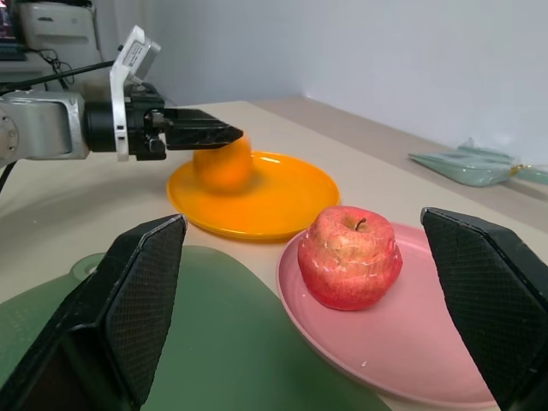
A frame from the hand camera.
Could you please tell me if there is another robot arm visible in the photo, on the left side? Yes, another robot arm is visible on the left side.
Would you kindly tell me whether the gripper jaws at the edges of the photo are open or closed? The gripper jaws are open.
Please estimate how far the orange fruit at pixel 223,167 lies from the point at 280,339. 209 mm.
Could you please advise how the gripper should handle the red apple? Grip its sides gently.
